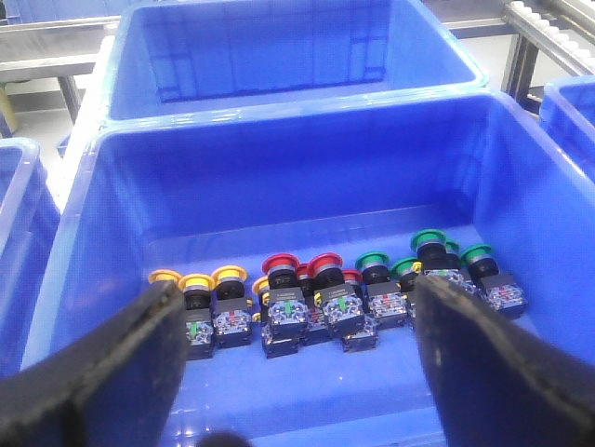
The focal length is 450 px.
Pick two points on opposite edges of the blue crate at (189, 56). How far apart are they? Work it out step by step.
Real size ≈ 43.1 cm
Opposite edges: (109, 62), (463, 48)
Apparent size = √((463 − 109)² + (62 − 48)²) = 354 px
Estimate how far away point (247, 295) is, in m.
0.484
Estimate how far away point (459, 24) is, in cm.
113.0
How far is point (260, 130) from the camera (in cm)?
46.4
